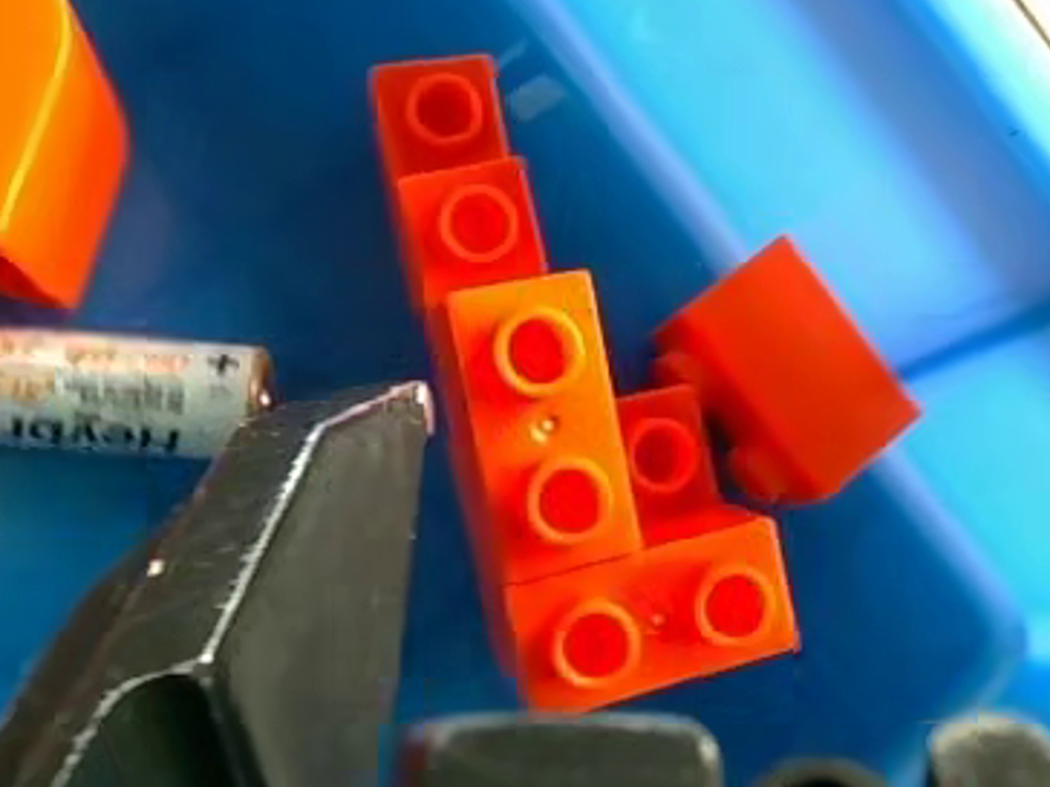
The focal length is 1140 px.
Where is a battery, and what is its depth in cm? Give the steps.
Location: (24, 387)
Endpoints: (24, 447), (32, 329)
Size in the image = sqrt((32 - 24)**2 + (447 - 329)**2) = 118 px
Actual size ~ 1.5 cm
Distance = focal length * actual size / size in the image = 1140 * 1.5 / 118 = 14.5 cm
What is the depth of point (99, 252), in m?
0.148
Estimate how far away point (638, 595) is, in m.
0.122
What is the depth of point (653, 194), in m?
0.151
